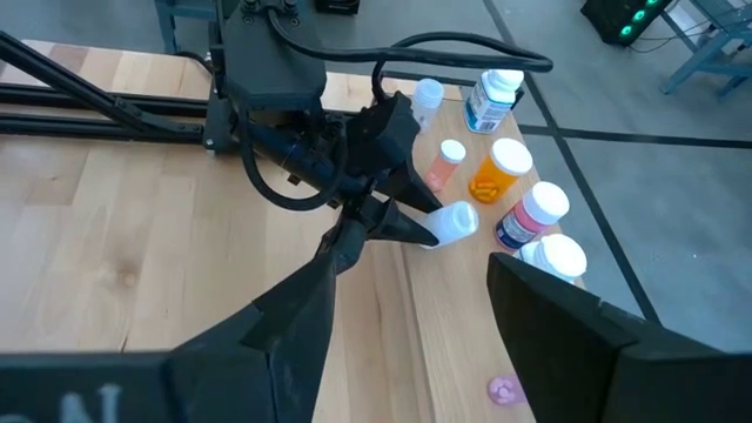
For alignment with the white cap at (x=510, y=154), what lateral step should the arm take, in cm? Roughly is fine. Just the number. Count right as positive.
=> 13
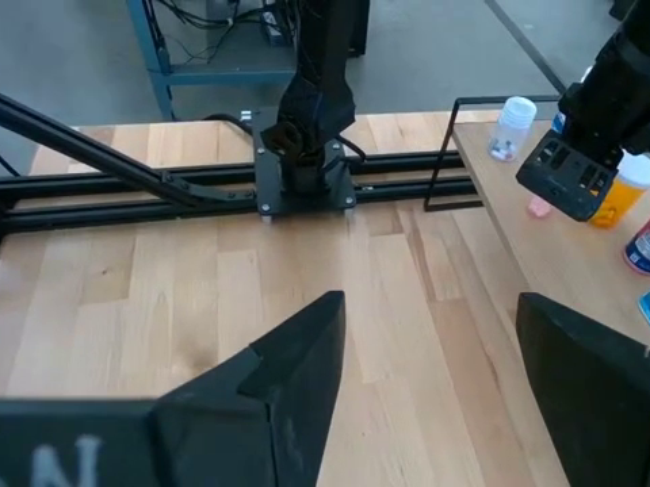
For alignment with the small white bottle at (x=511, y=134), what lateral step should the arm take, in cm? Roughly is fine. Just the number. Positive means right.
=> 12
